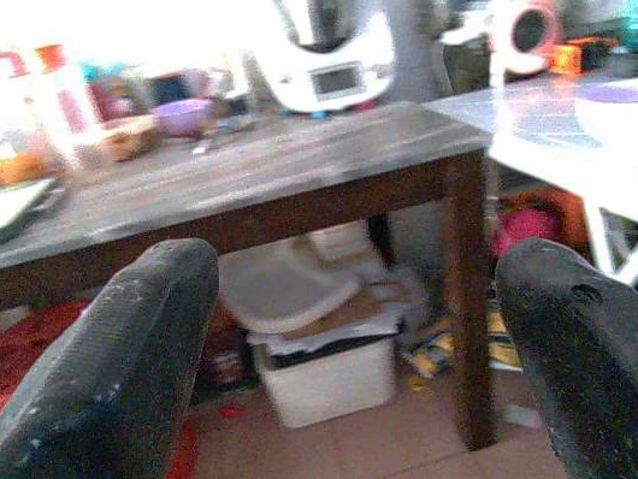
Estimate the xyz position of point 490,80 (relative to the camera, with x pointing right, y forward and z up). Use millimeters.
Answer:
(373, 1060, 348)

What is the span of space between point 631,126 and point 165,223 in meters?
0.568

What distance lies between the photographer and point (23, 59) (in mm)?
842

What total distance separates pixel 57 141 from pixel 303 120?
0.460m

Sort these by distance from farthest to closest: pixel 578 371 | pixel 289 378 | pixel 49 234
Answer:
1. pixel 289 378
2. pixel 49 234
3. pixel 578 371

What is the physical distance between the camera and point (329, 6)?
100.6cm

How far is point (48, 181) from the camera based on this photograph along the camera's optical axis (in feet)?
2.912

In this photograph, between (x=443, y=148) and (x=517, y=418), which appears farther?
(x=517, y=418)

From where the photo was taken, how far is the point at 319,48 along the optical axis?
3.408ft

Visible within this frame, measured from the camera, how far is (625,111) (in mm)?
505

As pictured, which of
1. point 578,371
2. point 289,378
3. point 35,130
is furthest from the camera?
point 289,378

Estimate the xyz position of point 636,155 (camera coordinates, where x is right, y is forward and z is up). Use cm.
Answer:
(35.5, 54.1, 9.4)

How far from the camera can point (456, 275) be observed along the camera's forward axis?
833 millimetres

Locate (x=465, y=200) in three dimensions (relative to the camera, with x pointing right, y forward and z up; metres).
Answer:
(0.227, 0.762, 0.061)

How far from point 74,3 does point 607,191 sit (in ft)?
3.788

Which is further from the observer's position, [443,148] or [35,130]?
[35,130]

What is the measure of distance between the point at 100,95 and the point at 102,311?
1.211 m

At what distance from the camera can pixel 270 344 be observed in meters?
1.082

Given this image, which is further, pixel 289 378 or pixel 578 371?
pixel 289 378

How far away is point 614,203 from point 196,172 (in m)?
0.610

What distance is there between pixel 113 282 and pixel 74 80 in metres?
0.928

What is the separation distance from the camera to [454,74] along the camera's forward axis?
1.167 meters

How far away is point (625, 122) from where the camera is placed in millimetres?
512
